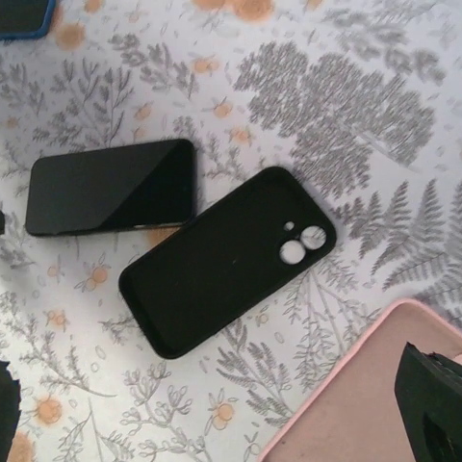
Q1. Estimate how much forward motion is left before the fingertips draw even with the pink case seen at (345,425). Measure in mm.
A1. 112

Q2. Give me the in-plane correction for aiming the gripper at the pink case seen at (345,425). Measure in mm. Use signs: + is right and down.
A2. 82, 147

Q3. left/right distance from the fingertips to the blue phone seen at (22,28)
Measure in mm. Count right as positive.
A3. -190

Q4. How far ahead, along the approach direction, is the blue phone seen at (22,28) from the gripper fingers in mm?
A4. 368

